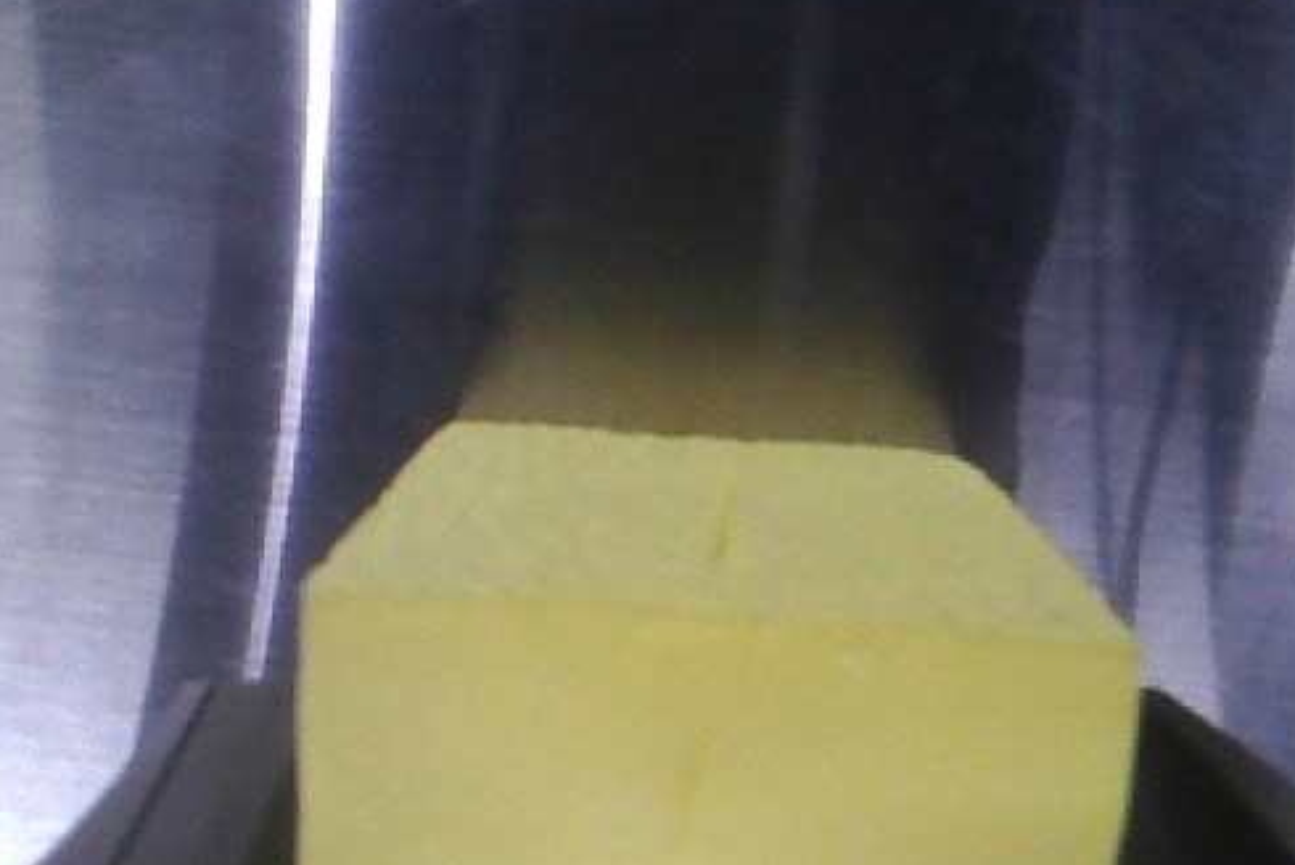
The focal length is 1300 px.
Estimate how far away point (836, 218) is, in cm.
12.9
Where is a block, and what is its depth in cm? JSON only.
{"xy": [706, 739], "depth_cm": 7.6}
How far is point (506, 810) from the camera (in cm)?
7.6
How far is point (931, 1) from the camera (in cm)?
12.4
